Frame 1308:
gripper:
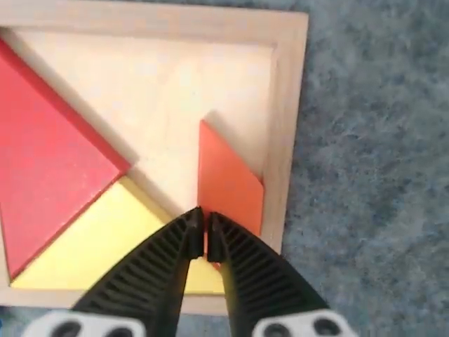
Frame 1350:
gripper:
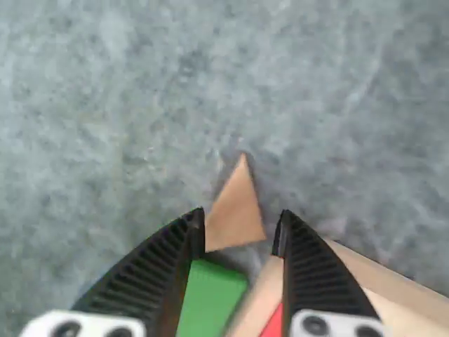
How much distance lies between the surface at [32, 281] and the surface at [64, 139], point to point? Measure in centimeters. 7 cm
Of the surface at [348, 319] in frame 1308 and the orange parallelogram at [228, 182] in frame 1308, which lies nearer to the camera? the orange parallelogram at [228, 182] in frame 1308
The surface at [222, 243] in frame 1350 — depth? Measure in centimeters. 14 cm
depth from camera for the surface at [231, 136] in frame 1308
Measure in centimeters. 12 cm
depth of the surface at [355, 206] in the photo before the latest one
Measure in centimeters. 13 cm
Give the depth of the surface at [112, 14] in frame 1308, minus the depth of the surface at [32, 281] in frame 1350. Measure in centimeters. -4 cm
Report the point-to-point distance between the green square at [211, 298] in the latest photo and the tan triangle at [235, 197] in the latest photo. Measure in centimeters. 4 cm
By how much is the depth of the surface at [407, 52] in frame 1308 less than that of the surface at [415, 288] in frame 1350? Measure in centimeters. 2 cm
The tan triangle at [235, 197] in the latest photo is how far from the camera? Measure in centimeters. 13 cm
